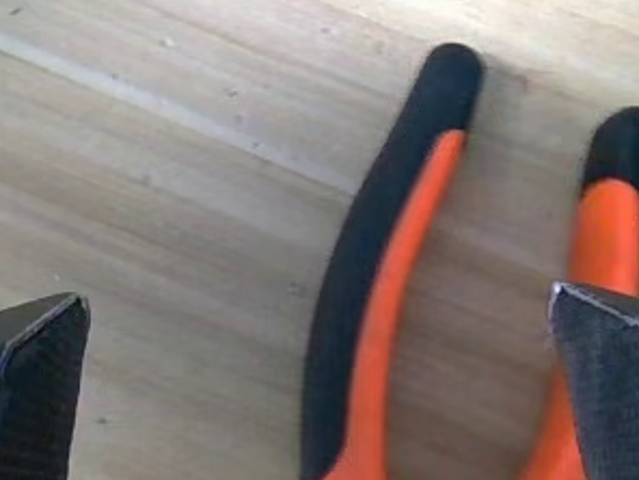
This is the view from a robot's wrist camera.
Estimate the distance from the camera to the spot at pixel (400,3). Give it in centimetres. 17.2 centimetres, roughly.
Could you estimate how far the spot at pixel (275,178) is from the camera? Give it in centimetres. About 16.0 centimetres from the camera.
Tell me how far into the scene the spot at pixel (270,303) sits, measured from the camera. Give it in centimetres. Looks like 15.3 centimetres.
How far off is the spot at pixel (603,455) from whoever took this picture? Give it in centimetres. I'd estimate 9.4 centimetres.
What's the depth of the spot at pixel (279,455) in this frame? Give it in centimetres. Somewhere near 14.5 centimetres.
Could you work out the distance between the spot at pixel (275,178) and the spot at pixel (400,3)? Give it in centimetres. Best guess: 4.5 centimetres.
